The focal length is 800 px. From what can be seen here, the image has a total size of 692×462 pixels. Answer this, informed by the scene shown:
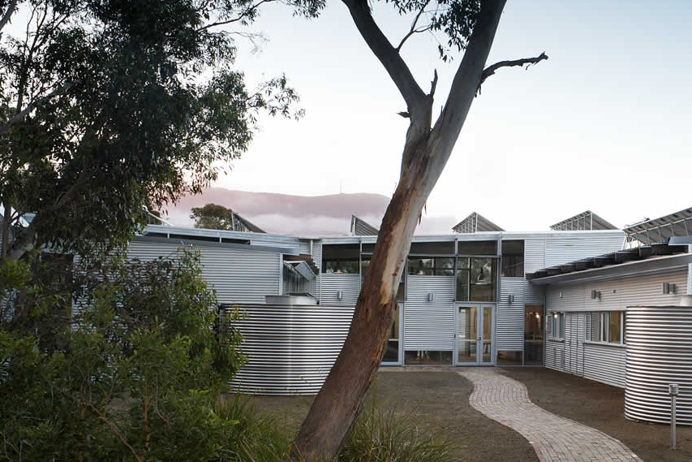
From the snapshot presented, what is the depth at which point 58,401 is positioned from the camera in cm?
535

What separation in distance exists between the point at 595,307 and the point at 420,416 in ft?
42.7

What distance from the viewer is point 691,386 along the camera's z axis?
1221cm

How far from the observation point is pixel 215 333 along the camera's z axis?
24.7 ft

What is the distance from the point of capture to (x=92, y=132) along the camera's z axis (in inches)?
453

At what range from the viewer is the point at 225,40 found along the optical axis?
13.4 meters

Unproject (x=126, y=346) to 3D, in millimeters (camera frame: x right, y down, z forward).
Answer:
(-1444, 823, 6023)

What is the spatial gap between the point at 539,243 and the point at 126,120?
18.5 m

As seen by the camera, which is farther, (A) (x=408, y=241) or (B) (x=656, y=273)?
(B) (x=656, y=273)

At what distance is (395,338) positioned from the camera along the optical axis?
27334mm

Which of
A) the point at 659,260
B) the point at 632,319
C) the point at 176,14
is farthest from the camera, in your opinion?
the point at 659,260

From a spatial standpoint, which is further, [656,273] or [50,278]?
[656,273]

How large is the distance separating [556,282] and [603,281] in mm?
4530

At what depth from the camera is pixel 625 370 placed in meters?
16.7

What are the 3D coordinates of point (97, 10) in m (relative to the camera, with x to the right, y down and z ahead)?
(-2.91, -2.67, 11.36)

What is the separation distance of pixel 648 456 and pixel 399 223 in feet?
17.2

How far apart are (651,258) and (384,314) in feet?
37.3

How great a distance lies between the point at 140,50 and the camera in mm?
10977

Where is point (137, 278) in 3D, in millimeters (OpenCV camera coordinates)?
(-2880, 748, 12775)

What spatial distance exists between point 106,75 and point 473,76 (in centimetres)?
542

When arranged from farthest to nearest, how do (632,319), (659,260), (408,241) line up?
1. (659,260)
2. (632,319)
3. (408,241)

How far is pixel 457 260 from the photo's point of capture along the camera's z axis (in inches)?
1069

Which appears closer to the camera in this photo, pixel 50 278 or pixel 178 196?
pixel 50 278
